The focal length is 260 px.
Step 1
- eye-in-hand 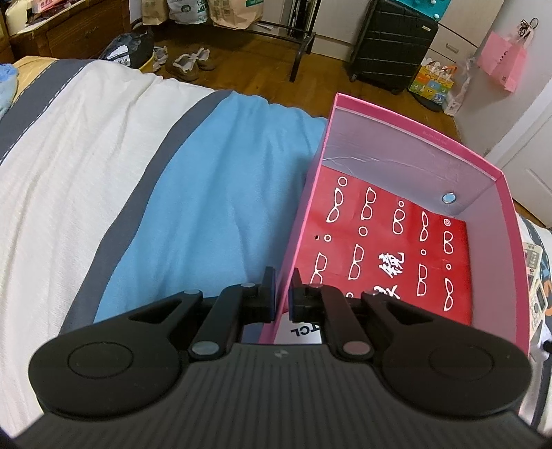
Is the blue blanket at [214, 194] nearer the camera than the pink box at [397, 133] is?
Nope.

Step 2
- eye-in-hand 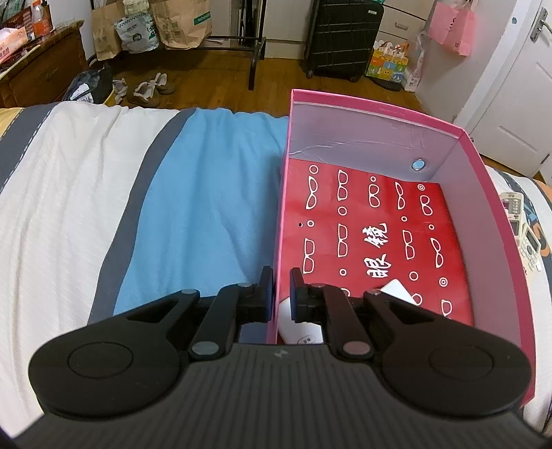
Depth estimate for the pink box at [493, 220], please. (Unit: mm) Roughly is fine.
Around 187 millimeters.

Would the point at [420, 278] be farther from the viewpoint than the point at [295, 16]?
Nope.

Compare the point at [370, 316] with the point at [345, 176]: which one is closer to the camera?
The point at [370, 316].

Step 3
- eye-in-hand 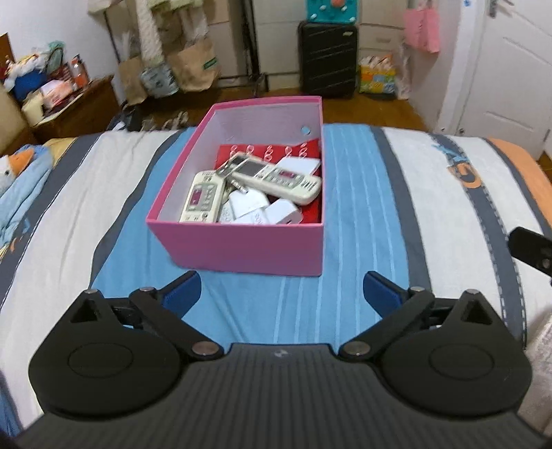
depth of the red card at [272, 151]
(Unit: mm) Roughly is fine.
Around 487 millimeters.

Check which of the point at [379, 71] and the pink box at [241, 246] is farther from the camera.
The point at [379, 71].

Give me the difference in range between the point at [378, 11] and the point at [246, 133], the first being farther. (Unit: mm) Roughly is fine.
Around 729 millimeters.

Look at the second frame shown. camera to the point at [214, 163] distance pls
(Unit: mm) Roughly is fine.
Around 303 millimeters.

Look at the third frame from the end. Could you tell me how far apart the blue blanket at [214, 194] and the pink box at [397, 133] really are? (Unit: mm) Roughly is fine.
Around 188 millimeters.

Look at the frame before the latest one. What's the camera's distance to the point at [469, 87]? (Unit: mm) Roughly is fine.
Around 924 millimeters.

